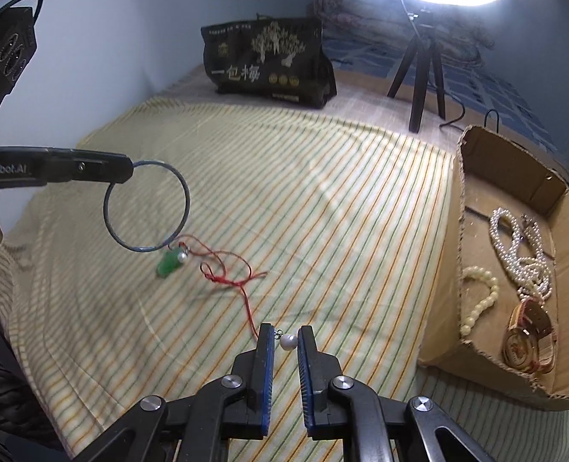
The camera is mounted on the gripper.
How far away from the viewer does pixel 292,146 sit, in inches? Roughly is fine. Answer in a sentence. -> Measured from the camera, pixel 292,146 is 12in away.
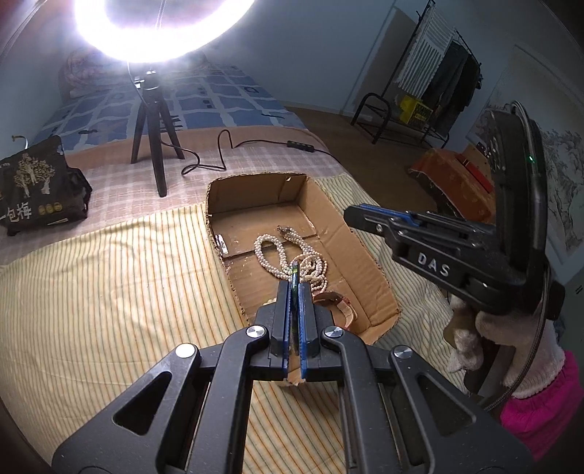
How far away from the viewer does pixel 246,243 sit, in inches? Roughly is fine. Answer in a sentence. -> Measured from the camera, pixel 246,243 is 12in away.
